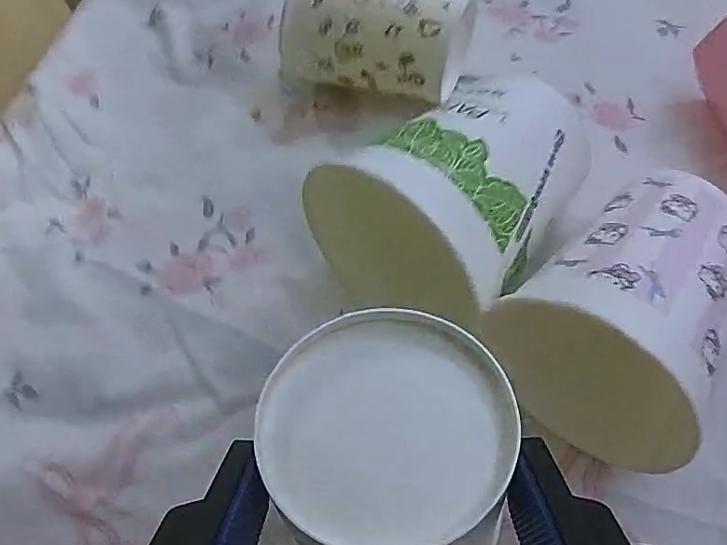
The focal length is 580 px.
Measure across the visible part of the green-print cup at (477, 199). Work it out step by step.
Real size ≈ 9.9 cm
Opposite edges: (336, 283), (586, 135)
Apparent size = sqrt((586 - 336)^2 + (283 - 135)^2) = 291 px
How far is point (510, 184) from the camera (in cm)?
15.7
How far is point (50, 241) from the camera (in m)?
0.241
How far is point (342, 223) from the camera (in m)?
0.174
